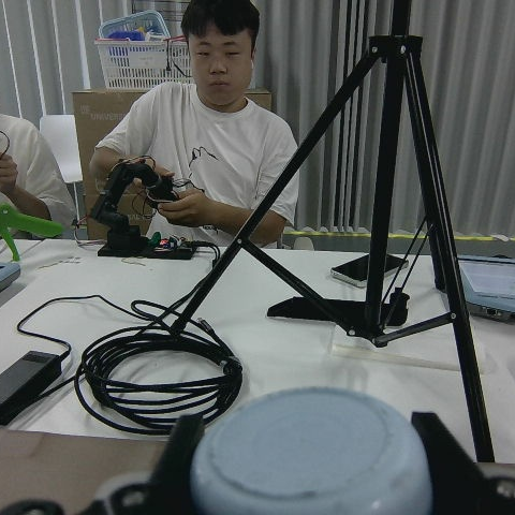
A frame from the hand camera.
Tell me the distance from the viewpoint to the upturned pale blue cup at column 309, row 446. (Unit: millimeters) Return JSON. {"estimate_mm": 123}
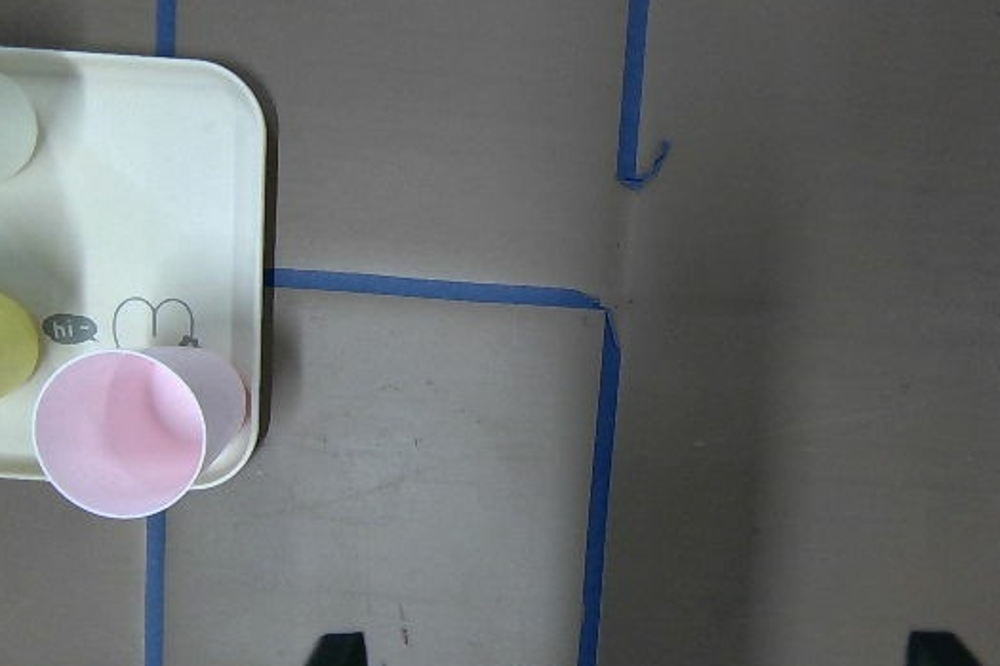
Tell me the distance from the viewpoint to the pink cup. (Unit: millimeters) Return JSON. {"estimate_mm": 443}
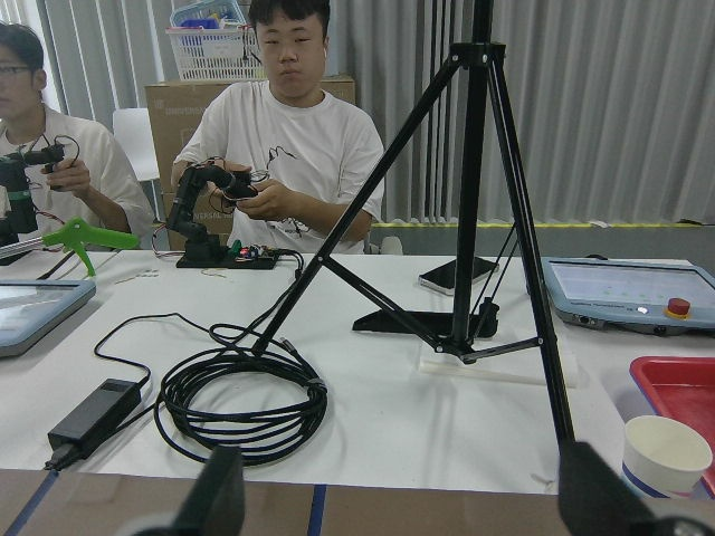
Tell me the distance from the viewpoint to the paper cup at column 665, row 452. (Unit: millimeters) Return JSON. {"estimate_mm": 463}
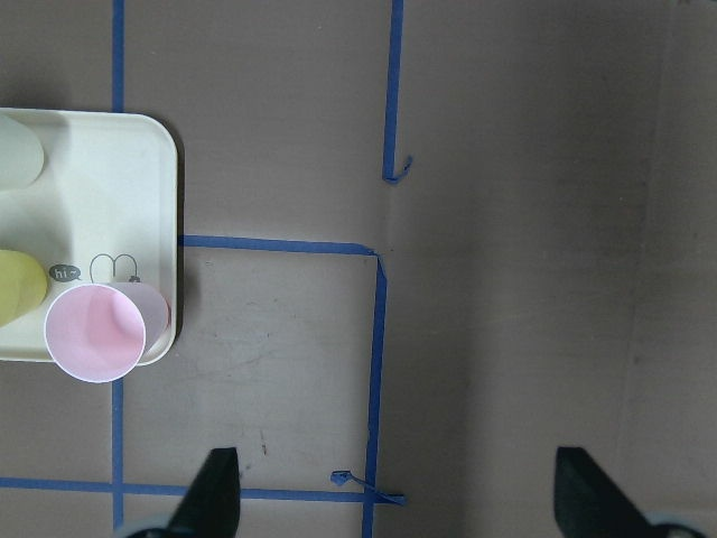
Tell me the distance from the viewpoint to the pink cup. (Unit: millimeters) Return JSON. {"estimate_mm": 448}
